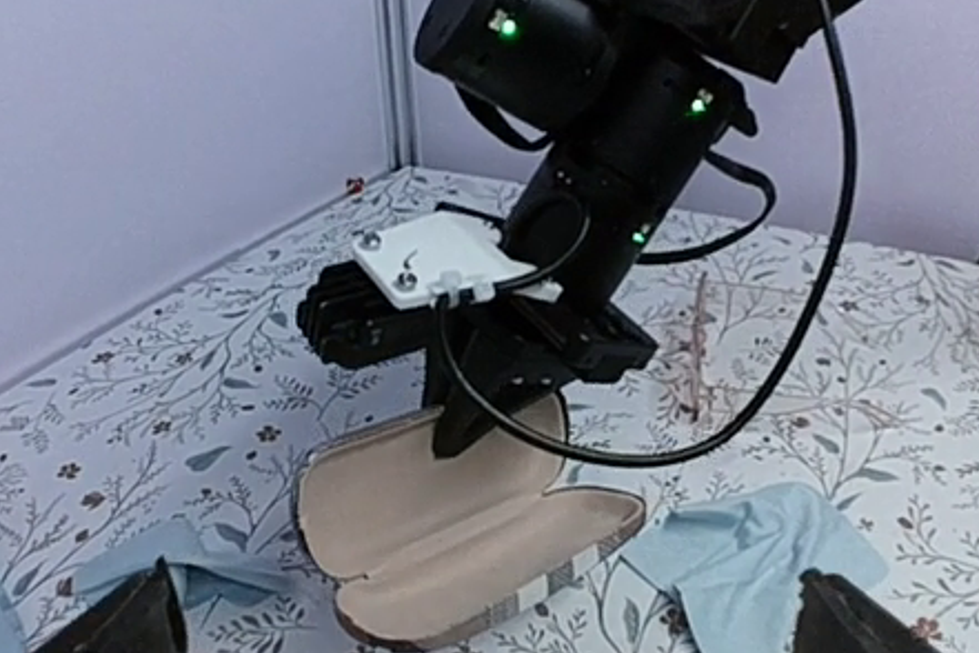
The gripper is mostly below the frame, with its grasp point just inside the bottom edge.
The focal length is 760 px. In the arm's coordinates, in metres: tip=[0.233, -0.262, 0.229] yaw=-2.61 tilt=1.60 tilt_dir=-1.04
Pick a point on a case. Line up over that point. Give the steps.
Case: at (440, 547)
Where the gripper would land: below the picture
Gap right in the picture ~ -0.026 m
Gap up in the picture ~ 0.185 m
Picture right, in the arm's axes = (cos(yaw), sin(yaw)) = (cos(-2.61), sin(-2.61)) = (-0.862, -0.507)
Picture up, in the arm's axes = (-sin(yaw), cos(yaw)) = (0.507, -0.862)
Move = gap right * picture right + gap up * picture up = -0.026 * (-0.862, -0.507) + 0.185 * (0.507, -0.862) = (0.116, -0.146) m
New position = tip + move = (0.233, -0.262) + (0.116, -0.146) = (0.349, -0.408) m
Length of the move = sqrt(0.116**2 + (-0.146)**2) = 0.186 m
Lined up before moving (within 0.02 m)? 0.186 >= 0.02, so no
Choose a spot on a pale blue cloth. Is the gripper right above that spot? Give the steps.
Pale blue cloth: at (205, 574)
Where the gripper would land: below the picture
Gap right in the picture ~ -0.154 m
Gap up in the picture ~ 0.190 m
Picture right, in the arm's axes = (cos(yaw), sin(yaw)) = (cos(-2.61), sin(-2.61)) = (-0.862, -0.507)
Picture up, in the arm's axes = (-sin(yaw), cos(yaw)) = (0.507, -0.862)
Move = gap right * picture right + gap up * picture up = -0.154 * (-0.862, -0.507) + 0.190 * (0.507, -0.862) = (0.229, -0.086) m
New position = tip + move = (0.233, -0.262) + (0.229, -0.086) = (0.462, -0.348) m
Length of the move = sqrt(0.229**2 + (-0.086)**2) = 0.245 m
Lined up (within 0.02 m)? 0.245 >= 0.02, so no
